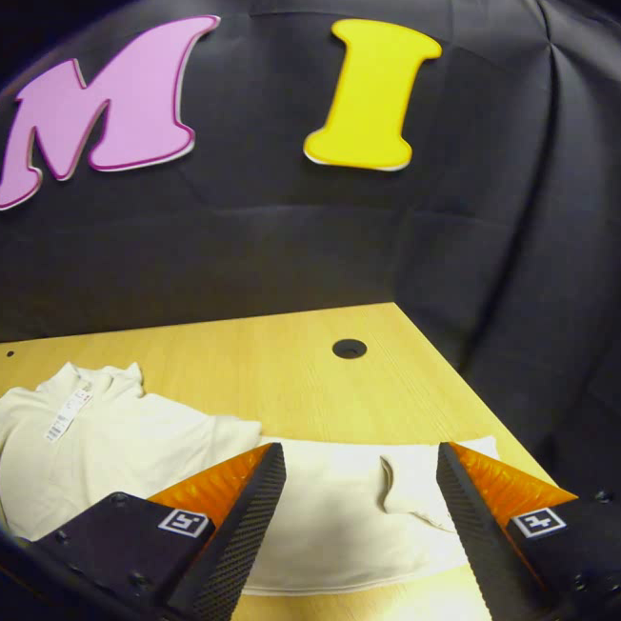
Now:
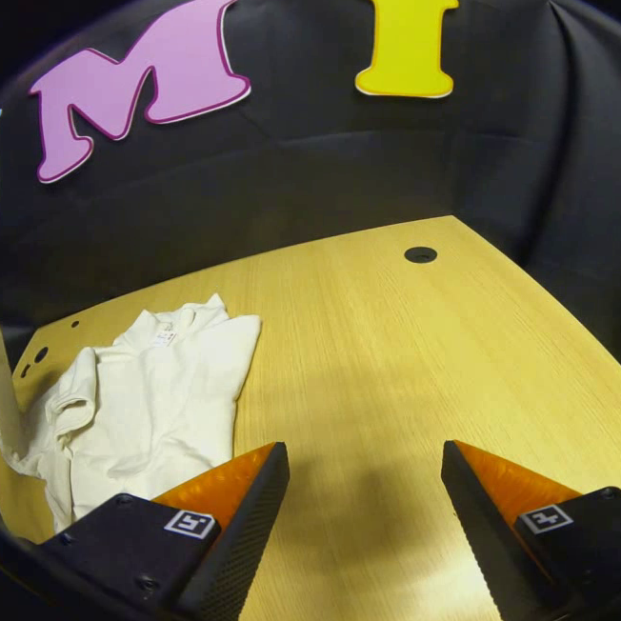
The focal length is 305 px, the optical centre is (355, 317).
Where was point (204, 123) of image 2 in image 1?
[142, 177]
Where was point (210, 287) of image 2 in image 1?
[132, 352]
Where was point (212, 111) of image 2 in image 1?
[151, 165]
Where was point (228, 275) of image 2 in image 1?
[151, 343]
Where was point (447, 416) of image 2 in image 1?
[341, 537]
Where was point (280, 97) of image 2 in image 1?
[223, 157]
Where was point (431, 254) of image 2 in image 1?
[360, 349]
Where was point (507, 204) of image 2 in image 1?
[454, 292]
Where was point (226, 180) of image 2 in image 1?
[158, 243]
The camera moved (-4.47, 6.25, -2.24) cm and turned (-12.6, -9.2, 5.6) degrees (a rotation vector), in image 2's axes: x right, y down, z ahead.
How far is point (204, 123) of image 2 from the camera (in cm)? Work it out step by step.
In image 1: (142, 177)
Lens distortion: too large to triangulate
Depth: about 31.3 cm
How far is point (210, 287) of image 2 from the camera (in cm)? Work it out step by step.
In image 1: (132, 352)
Lens distortion: too large to triangulate
Depth: about 50.8 cm
